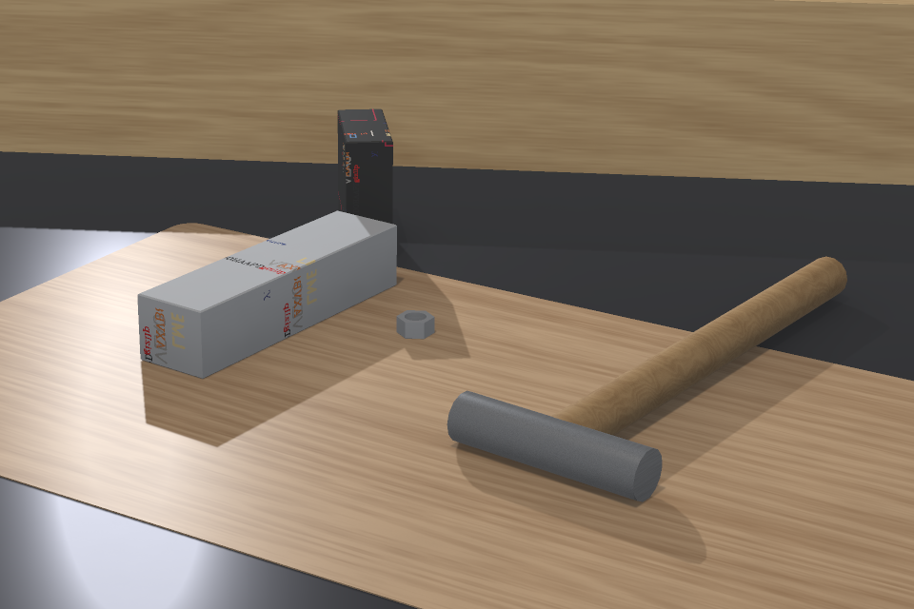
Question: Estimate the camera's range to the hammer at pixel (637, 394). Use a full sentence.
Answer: The hammer at pixel (637, 394) sits 100.5cm from the camera.

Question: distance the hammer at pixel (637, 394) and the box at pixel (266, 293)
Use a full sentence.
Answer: Taking depth into account, the hammer at pixel (637, 394) and the box at pixel (266, 293) are 22.7cm apart.

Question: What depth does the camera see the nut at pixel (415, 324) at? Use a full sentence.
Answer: The estimated depth of the nut at pixel (415, 324) from the camera is 112.2cm.

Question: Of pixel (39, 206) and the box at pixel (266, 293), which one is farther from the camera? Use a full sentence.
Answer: Between pixel (39, 206) and the box at pixel (266, 293), the one that lies farther from the camera is pixel (39, 206).

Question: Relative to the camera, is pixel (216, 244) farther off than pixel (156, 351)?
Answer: Yes

